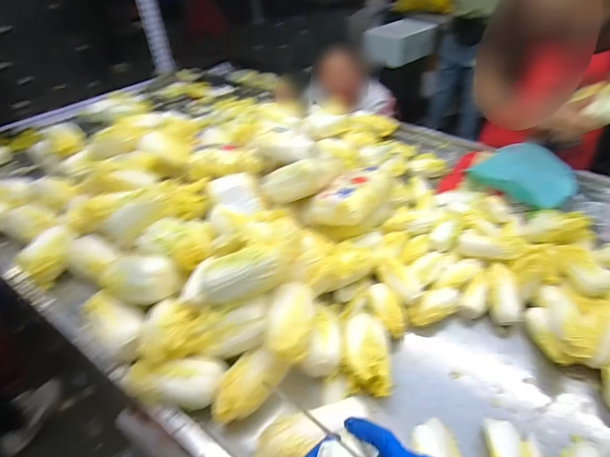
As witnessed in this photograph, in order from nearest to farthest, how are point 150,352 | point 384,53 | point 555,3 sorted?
1. point 150,352
2. point 555,3
3. point 384,53

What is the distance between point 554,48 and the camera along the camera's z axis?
39.17 inches

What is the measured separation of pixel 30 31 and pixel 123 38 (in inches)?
18.54

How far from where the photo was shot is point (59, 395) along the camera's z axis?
1486 mm

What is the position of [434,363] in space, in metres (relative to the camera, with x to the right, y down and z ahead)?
(0.219, 0.227, 0.603)

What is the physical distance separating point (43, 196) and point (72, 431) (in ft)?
2.925

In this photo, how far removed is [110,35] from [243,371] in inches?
88.63

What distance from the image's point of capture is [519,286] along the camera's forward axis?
0.655 m

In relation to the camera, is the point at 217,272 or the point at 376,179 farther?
the point at 376,179

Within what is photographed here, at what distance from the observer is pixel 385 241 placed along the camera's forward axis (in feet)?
2.559

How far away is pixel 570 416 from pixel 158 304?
676 millimetres

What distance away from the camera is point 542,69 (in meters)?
1.054

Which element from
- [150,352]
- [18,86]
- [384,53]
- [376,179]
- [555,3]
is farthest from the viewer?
[384,53]

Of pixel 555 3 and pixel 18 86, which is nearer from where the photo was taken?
pixel 555 3

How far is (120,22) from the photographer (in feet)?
7.157

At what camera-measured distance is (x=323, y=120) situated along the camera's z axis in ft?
3.798

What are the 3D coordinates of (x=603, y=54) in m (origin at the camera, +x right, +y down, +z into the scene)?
(0.834, -0.487, 0.955)

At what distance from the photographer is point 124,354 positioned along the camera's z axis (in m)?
0.611

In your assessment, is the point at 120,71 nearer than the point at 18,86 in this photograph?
No

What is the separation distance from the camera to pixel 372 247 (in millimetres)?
780

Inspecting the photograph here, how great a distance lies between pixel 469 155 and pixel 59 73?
1993mm

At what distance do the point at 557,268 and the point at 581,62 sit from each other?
641 millimetres

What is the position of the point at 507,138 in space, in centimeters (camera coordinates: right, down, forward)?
(67.6, -29.9, 117.0)
